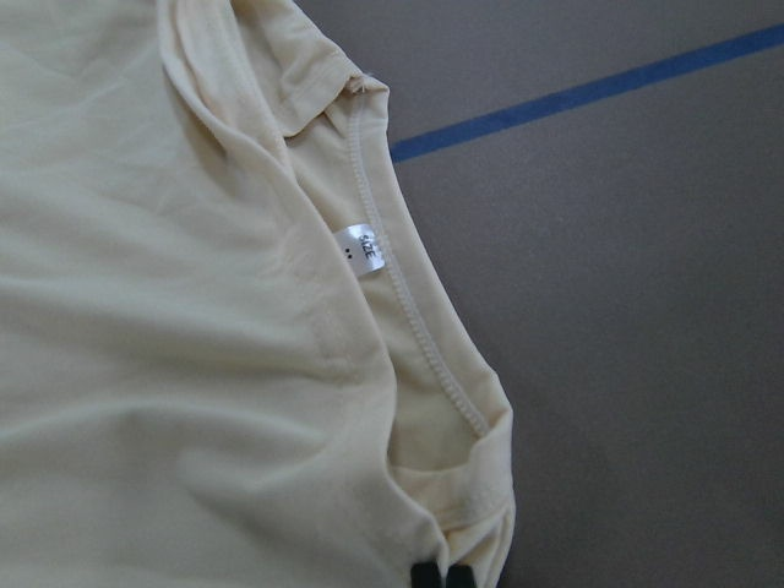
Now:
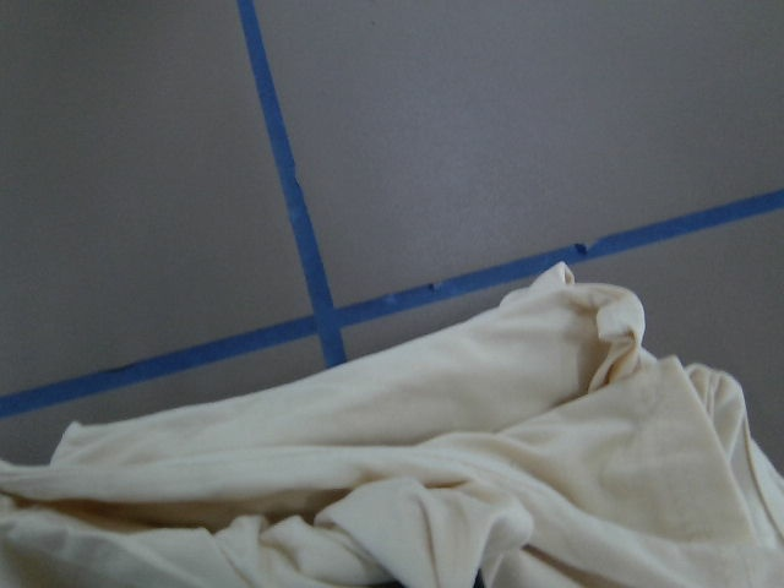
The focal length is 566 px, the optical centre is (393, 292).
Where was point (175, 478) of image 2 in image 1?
out of view
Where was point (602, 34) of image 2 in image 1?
out of view
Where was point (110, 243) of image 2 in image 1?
out of view
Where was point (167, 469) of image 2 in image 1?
out of view
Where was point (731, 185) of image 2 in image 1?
[571, 68]
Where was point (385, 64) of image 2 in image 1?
out of view
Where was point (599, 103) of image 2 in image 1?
out of view
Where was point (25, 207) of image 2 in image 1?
out of view
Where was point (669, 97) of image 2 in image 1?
out of view
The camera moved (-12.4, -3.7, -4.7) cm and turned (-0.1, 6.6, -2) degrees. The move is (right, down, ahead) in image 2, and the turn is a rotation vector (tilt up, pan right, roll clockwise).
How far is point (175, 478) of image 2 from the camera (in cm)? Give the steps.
In image 1: out of view, so can't triangulate
Depth by eye ≈ 22.8 cm
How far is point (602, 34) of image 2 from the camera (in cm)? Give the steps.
In image 1: out of view, so can't triangulate
Depth by eye ≈ 34.2 cm
